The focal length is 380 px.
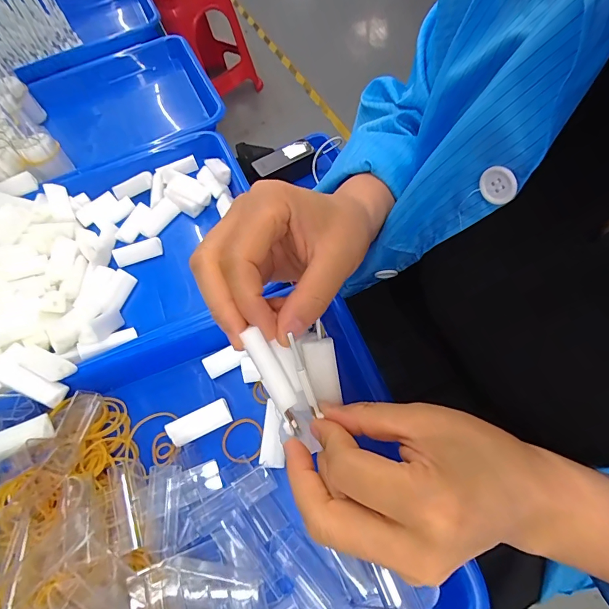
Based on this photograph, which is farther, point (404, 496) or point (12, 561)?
point (12, 561)

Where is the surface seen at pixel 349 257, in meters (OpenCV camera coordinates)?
(0.025, -0.026, 0.211)

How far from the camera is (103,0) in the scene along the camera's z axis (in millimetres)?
749

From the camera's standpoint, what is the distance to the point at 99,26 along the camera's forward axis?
76.0cm

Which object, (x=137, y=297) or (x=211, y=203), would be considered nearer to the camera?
(x=137, y=297)

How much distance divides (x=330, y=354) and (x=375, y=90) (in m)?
0.264

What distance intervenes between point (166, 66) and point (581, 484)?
695 mm

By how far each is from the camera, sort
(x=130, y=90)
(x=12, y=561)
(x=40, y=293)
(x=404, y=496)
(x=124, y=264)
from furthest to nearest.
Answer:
(x=130, y=90)
(x=124, y=264)
(x=40, y=293)
(x=12, y=561)
(x=404, y=496)

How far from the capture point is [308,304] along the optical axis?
194 millimetres

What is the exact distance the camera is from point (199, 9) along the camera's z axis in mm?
1531

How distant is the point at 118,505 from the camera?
263mm

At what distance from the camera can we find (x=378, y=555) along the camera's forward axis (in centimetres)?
15.3

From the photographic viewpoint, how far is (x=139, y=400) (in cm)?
30.8

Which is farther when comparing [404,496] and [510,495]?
[510,495]

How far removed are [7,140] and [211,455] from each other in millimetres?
418

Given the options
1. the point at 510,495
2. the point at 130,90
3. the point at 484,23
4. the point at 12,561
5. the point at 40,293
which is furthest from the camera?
the point at 130,90

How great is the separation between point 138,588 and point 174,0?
74.52 inches

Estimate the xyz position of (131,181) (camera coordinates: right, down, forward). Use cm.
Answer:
(-19.1, -13.6, 42.2)

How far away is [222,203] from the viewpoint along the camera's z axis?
408 millimetres

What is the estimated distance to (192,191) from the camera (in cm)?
40.0

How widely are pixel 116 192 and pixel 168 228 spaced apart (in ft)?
0.271

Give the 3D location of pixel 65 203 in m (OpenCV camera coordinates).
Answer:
(-0.257, -0.109, 0.411)

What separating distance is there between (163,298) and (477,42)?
30.7 centimetres
